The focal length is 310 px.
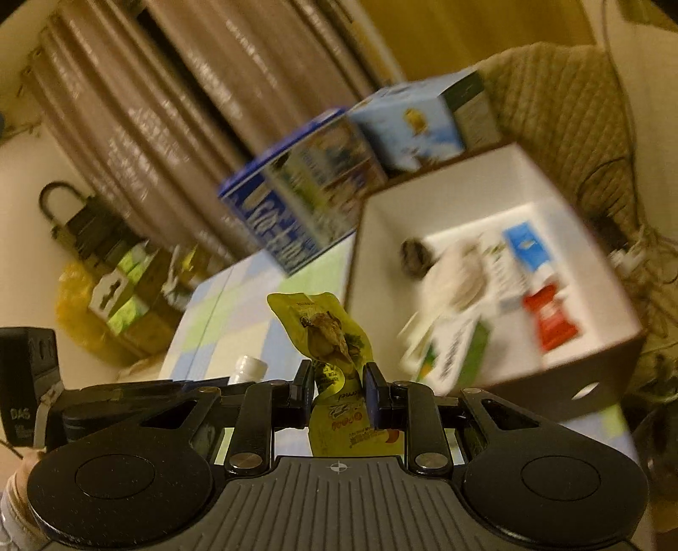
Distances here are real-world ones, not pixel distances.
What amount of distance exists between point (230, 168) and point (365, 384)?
1680 mm

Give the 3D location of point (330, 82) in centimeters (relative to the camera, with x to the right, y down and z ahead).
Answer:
(-3.1, -95.4, 121.5)

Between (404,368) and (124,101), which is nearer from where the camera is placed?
(404,368)

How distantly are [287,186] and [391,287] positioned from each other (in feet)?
0.892

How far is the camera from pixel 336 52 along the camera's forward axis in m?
1.070

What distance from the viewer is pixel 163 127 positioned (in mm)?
1361

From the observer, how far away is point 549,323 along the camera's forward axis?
273 millimetres

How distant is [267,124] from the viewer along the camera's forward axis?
1404 millimetres

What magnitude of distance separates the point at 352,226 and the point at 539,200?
1.208 feet

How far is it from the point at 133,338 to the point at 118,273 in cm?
45.3

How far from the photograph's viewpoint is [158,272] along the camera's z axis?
4.550ft

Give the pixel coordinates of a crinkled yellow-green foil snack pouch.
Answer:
(335, 352)

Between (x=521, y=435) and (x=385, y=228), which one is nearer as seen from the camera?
(x=521, y=435)

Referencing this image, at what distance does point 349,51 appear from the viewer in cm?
107.6

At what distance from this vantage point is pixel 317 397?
0.417 feet

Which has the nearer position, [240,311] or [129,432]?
[129,432]

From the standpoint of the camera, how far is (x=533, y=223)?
1.289 feet

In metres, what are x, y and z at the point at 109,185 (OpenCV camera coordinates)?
(-1.523, -0.719, 1.631)
